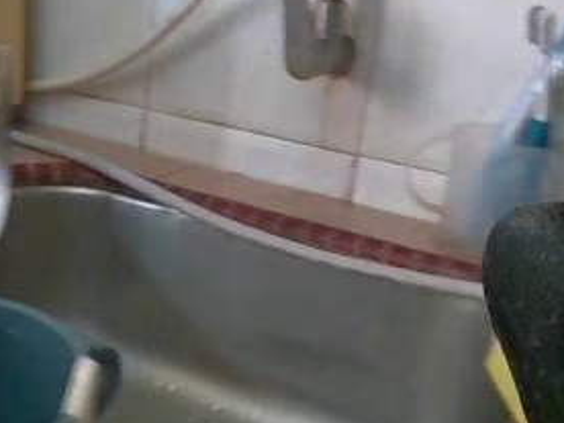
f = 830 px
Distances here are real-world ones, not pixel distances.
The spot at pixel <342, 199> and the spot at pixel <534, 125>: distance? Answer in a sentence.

The actual distance between the spot at pixel <342, 199> and the spot at pixel <534, 125> is close to 17.4 cm.

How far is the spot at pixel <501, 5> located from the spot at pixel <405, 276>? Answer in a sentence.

A straight line from the spot at pixel <501, 5> to the spot at pixel <405, 276> would be 19.5 cm long.

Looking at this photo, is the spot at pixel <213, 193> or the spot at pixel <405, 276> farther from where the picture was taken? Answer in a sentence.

Of the pair the spot at pixel <213, 193> and the spot at pixel <405, 276>, the one farther out is the spot at pixel <213, 193>.

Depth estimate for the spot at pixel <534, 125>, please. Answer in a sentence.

The z-distance from the camera to the spot at pixel <534, 125> is 51.0 cm.

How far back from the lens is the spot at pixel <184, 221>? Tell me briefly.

The depth of the spot at pixel <184, 221> is 59.8 cm.

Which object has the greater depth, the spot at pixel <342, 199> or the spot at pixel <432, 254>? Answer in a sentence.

Out of the spot at pixel <342, 199> and the spot at pixel <432, 254>, the one further from the camera is the spot at pixel <342, 199>.

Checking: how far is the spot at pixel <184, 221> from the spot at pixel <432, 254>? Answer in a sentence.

The distance of the spot at pixel <184, 221> from the spot at pixel <432, 254> is about 17.4 cm.

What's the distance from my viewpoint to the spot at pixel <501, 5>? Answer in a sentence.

From where the picture was taken, the spot at pixel <501, 5> is about 56.7 cm away.

